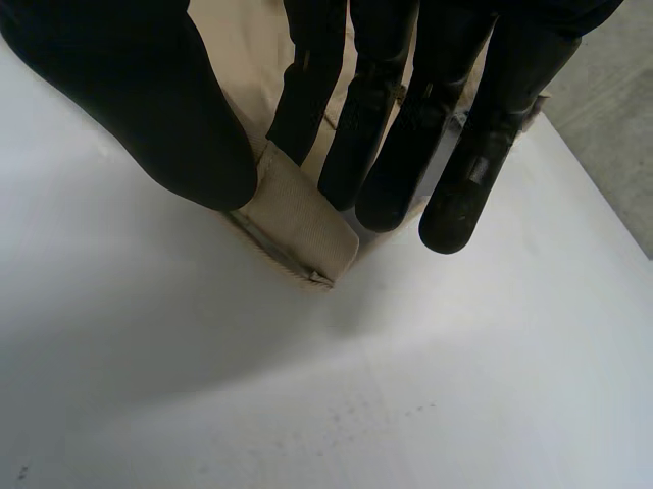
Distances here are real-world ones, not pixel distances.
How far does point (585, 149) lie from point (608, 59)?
0.119 metres

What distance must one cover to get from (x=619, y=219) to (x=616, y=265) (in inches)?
5.80

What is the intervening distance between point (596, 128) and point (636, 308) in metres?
0.288

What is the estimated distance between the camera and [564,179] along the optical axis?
484mm

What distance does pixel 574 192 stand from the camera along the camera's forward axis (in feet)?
1.572

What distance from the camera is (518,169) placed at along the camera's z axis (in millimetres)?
418

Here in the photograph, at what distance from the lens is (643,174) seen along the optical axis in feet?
1.677

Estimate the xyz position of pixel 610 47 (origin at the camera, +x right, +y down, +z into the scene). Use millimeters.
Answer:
(386, -261, 535)

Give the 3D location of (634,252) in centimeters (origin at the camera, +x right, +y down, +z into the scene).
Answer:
(38.0, 1.3, 48.7)

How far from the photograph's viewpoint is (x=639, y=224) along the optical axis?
0.516 meters

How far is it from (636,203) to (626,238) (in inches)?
2.24

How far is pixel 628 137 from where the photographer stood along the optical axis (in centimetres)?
52.2

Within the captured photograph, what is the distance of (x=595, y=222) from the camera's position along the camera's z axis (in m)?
0.461

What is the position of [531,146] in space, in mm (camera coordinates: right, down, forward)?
(255, -117, 489)

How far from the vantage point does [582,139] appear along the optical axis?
563 millimetres

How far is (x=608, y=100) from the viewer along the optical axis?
538 mm
